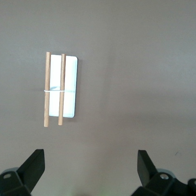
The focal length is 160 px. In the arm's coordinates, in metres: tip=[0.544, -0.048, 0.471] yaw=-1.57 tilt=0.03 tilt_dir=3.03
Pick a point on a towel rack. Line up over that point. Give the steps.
Towel rack: at (61, 90)
Going straight down, the gripper lands at: (98, 100)
Offset right in the image ≈ -0.124 m
Offset up in the image ≈ 0.051 m
Image right, in the arm's axes = (cos(yaw), sin(yaw)) = (cos(-1.57), sin(-1.57)) = (0.001, -1.000)
Image up, in the arm's axes = (-sin(yaw), cos(yaw)) = (1.000, 0.001)
Move = offset right × image right + offset up × image up = -0.124 × (0.001, -1.000) + 0.051 × (1.000, 0.001) = (0.051, 0.124) m
New position = tip + move = (0.544, -0.048) + (0.051, 0.124) = (0.595, 0.076) m
Length of the move = √(0.051² + 0.124²) = 0.134 m
Already lined up (within 0.02 m)? 0.134 ≥ 0.02, so no
